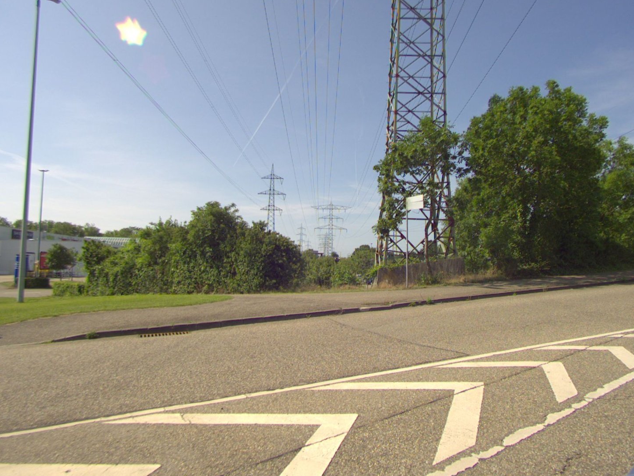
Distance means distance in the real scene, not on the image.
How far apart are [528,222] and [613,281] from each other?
13.7ft

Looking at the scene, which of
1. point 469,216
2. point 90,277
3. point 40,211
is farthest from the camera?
point 40,211

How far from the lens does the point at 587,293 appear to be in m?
13.6

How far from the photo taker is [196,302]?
517 inches

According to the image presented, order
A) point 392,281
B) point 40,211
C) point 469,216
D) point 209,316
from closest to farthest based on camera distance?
1. point 209,316
2. point 392,281
3. point 469,216
4. point 40,211

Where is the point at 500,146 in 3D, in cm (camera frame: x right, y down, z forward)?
(759, -363, 1832)

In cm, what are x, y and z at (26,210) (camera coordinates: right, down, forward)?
(-1384, -127, 2037)

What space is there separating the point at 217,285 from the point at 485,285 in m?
12.7

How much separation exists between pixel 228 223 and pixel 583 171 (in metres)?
16.0

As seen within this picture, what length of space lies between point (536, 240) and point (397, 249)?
6228 millimetres

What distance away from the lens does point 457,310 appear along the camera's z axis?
10616 millimetres

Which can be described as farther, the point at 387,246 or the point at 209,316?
the point at 387,246

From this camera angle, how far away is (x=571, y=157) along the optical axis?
1902cm

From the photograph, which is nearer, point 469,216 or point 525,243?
point 525,243

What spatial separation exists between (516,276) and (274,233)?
36.3ft

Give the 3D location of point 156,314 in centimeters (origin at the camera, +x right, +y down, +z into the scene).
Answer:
(-399, 182, 1074)

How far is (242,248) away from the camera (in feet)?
72.1

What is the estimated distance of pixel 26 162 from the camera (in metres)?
20.4

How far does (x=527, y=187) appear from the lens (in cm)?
1938

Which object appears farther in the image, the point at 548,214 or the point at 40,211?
the point at 40,211

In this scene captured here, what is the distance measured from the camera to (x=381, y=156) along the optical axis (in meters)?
18.9

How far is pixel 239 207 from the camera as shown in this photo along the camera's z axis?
2274 cm

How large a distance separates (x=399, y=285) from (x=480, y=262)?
1360cm
